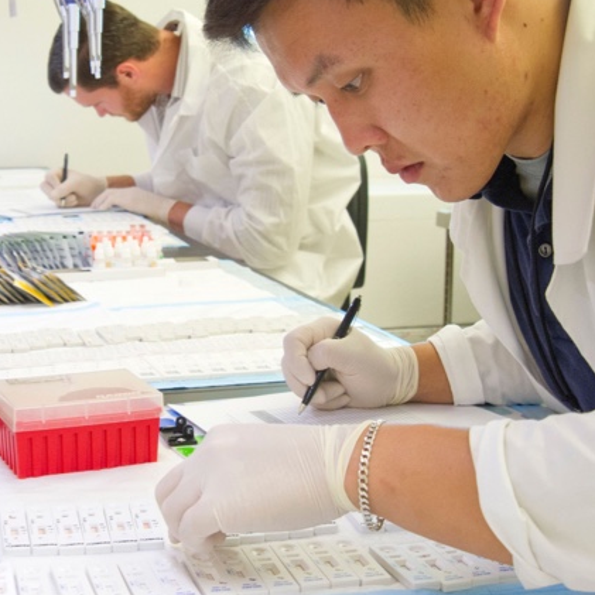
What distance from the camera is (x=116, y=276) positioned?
2534mm

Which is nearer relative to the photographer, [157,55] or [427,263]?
[157,55]

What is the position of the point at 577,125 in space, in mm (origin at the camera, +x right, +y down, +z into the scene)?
(290, -179, 1185)

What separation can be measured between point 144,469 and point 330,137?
2.17 metres

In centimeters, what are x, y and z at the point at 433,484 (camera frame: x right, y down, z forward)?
(12, 17, 102)

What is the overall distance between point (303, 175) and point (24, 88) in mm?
2021

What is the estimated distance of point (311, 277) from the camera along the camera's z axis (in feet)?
11.1

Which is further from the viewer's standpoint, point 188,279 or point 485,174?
point 188,279

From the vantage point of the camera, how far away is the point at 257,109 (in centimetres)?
318

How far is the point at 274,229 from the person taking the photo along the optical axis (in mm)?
3171

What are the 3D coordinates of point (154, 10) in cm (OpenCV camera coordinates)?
(-62, -124, 488)

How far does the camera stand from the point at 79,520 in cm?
114

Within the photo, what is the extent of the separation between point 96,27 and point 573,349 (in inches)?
61.3

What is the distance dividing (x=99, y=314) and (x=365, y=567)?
1224mm

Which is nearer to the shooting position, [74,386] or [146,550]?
[146,550]

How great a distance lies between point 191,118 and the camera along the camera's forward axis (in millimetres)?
3438

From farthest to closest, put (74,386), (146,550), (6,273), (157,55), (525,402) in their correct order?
(157,55)
(6,273)
(525,402)
(74,386)
(146,550)

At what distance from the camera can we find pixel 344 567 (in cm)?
106

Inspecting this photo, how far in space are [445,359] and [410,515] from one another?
60 cm

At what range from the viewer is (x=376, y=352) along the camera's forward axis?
1.56m

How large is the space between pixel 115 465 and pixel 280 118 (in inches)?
77.9

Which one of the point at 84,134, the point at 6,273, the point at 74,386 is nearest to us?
the point at 74,386

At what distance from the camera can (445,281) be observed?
16.1 feet
